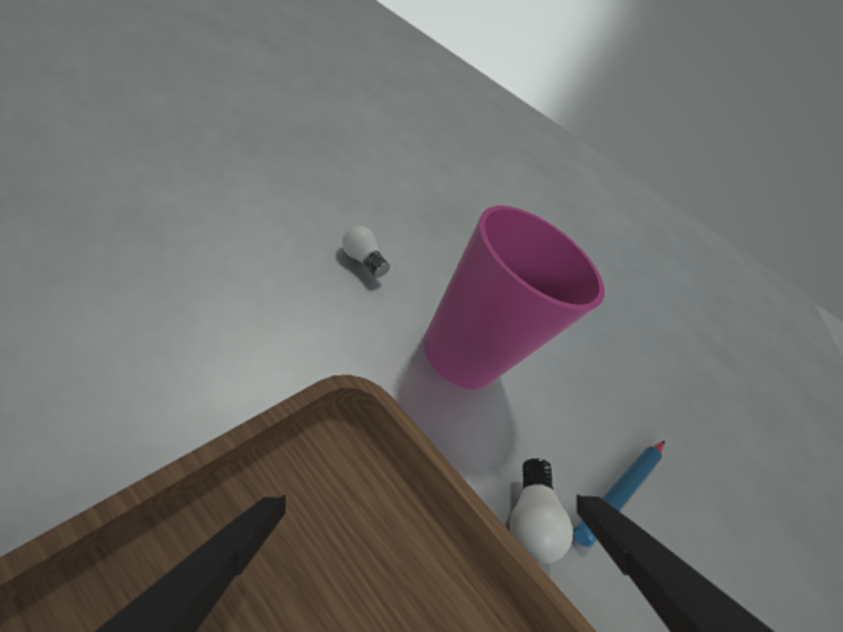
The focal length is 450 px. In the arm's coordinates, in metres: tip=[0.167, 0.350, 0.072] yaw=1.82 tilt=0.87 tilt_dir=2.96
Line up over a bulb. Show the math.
Bulb: pixel (540, 515)
Where the gripper would land if it went straight down: (372, 551)
Gap right in the picture ≈ 0.065 m
Gap up in the picture ≈ 0.016 m
Picture right, in the arm's axes = (cos(yaw), sin(yaw)) = (cos(1.82), sin(1.82)) = (-0.247, 0.969)
Picture up, in the arm's axes = (-sin(yaw), cos(yaw)) = (-0.969, -0.247)
Move = gap right · picture right + gap up · picture up = 0.065 · (-0.247, 0.969) + 0.016 · (-0.969, -0.247) = (-0.032, 0.059) m
Target = tip + move = (0.167, 0.350) + (-0.032, 0.059) = (0.135, 0.409) m
Length of the move = √((-0.032)² + 0.059²) = 0.067 m
Already lined up (within 0.02 m)? 0.067 ≥ 0.02, so no
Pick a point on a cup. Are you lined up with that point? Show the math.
Cup: pixel (501, 304)
Where the gripper would land if it went straight down: (372, 551)
Gap right in the picture ≈ 0.030 m
Gap up in the picture ≈ 0.086 m
Picture right, in the arm's axes = (cos(yaw), sin(yaw)) = (cos(1.82), sin(1.82)) = (-0.247, 0.969)
Picture up, in the arm's axes = (-sin(yaw), cos(yaw)) = (-0.969, -0.247)
Move = gap right · picture right + gap up · picture up = 0.030 · (-0.247, 0.969) + 0.086 · (-0.969, -0.247) = (-0.091, 0.008) m
Target = tip + move = (0.167, 0.350) + (-0.091, 0.008) = (0.076, 0.358) m
Length of the move = √((-0.091)² + 0.008²) = 0.091 m
Lined up (within 0.02 m)? 0.091 ≥ 0.02, so no
